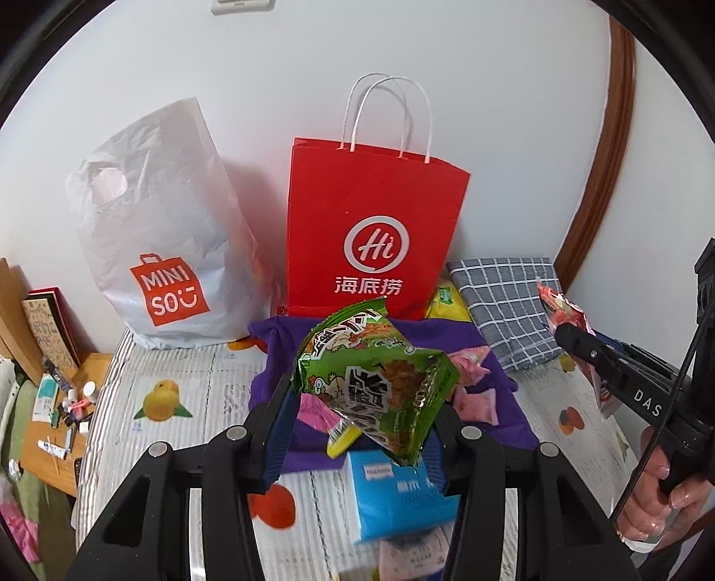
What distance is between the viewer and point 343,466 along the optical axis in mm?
245

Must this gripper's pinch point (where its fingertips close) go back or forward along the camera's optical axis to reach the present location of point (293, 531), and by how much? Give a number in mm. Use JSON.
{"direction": "forward", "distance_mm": 71}

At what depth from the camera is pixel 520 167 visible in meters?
0.420

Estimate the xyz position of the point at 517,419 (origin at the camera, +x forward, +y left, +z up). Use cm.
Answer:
(30.0, -22.1, -14.6)

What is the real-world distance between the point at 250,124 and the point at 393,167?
21.9 cm

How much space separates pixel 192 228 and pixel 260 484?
0.259 m

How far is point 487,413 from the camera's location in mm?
325

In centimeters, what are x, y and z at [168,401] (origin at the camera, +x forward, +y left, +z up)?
(28.2, 23.6, -11.7)

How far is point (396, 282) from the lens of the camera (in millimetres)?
389

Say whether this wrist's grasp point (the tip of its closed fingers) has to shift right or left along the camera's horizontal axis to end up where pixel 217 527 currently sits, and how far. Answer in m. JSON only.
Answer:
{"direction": "left", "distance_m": 0.028}

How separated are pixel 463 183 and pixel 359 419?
329mm

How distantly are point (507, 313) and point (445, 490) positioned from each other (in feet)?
1.602

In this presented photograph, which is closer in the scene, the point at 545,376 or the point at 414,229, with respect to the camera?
the point at 414,229

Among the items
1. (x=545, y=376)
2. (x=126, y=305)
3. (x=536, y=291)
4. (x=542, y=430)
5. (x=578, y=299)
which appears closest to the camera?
(x=126, y=305)

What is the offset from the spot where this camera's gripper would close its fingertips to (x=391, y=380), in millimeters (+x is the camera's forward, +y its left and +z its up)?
(-47, -12, 13)

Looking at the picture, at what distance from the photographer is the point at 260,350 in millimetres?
379

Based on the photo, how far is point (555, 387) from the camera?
1.304ft

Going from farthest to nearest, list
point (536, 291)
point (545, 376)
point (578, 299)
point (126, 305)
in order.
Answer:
point (578, 299) → point (536, 291) → point (545, 376) → point (126, 305)

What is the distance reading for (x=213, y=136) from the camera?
0.302 meters

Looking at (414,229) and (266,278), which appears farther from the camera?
(266,278)

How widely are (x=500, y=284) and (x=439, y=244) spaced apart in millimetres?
225

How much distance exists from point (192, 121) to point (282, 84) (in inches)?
6.84

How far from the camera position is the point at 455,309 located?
45.8 cm

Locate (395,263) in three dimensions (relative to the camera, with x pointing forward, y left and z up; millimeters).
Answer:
(368, -58, 64)

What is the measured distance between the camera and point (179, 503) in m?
0.051

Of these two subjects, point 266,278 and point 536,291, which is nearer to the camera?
point 266,278

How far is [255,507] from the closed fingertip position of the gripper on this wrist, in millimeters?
208
